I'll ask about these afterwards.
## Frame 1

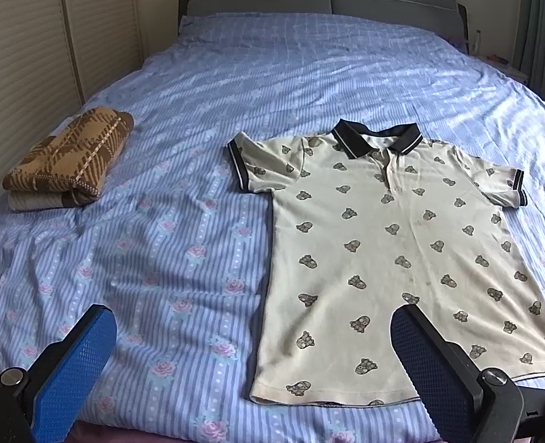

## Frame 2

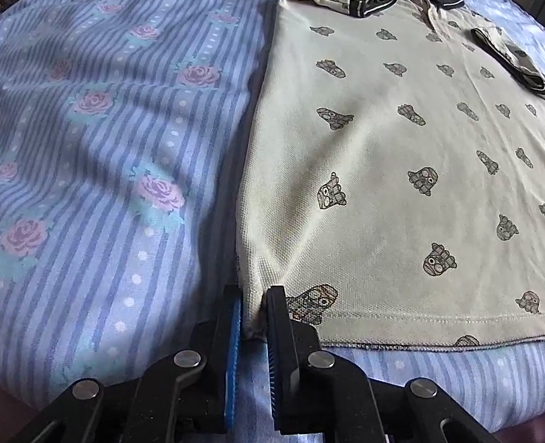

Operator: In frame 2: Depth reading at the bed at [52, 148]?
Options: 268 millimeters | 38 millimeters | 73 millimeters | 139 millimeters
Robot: 139 millimeters
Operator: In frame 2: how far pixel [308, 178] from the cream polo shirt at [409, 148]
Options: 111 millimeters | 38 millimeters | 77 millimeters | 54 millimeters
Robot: 77 millimeters
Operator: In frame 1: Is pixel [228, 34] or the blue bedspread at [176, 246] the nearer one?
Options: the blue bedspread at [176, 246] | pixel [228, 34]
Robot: the blue bedspread at [176, 246]
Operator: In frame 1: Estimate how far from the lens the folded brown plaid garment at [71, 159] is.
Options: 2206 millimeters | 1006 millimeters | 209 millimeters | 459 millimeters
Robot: 459 millimeters
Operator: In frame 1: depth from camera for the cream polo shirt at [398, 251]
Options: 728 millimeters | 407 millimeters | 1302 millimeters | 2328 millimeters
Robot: 407 millimeters
